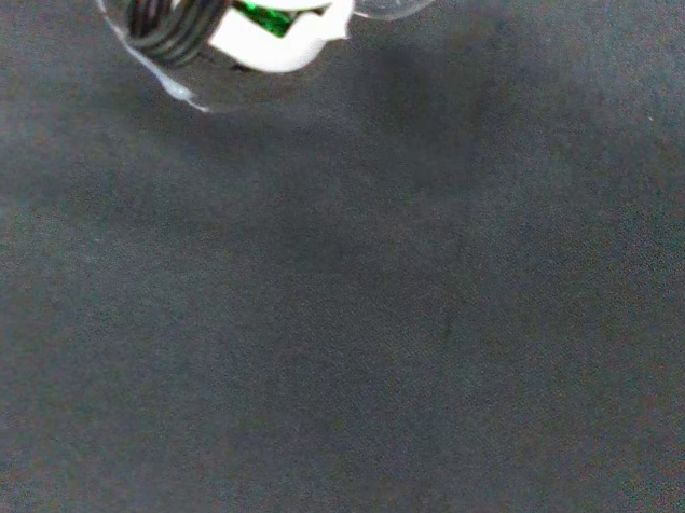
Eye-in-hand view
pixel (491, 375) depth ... 15.8 centimeters
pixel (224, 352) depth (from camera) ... 15.4 centimeters
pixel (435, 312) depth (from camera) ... 16.1 centimeters
